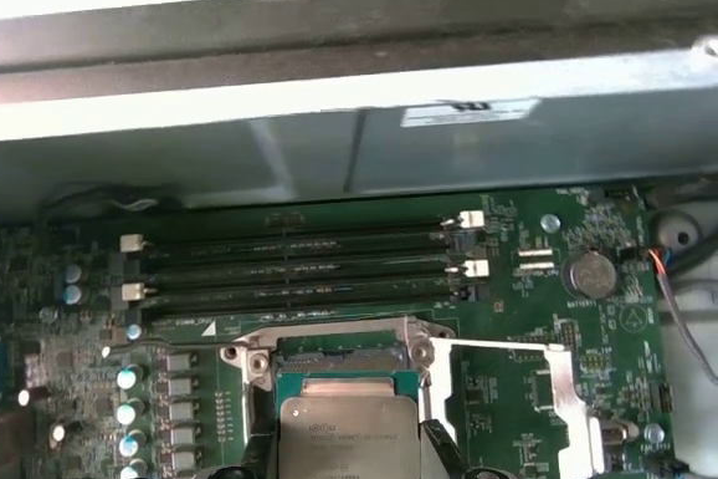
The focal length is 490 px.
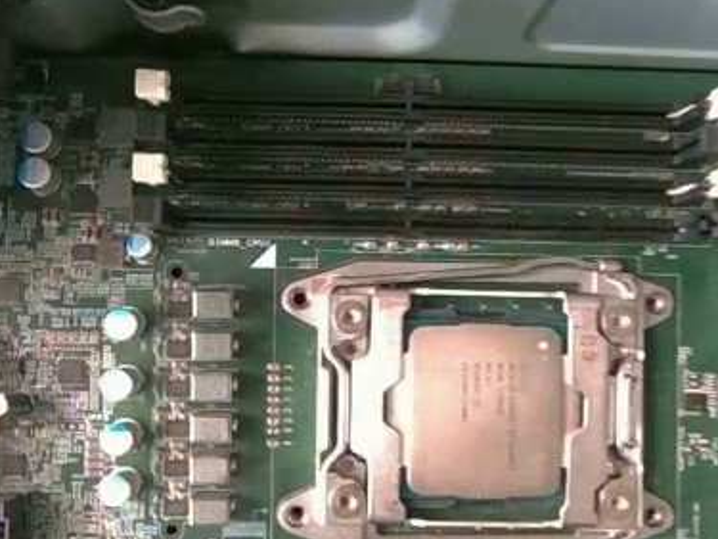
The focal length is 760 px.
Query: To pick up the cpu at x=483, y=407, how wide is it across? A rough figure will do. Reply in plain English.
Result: Approximately 4 cm.
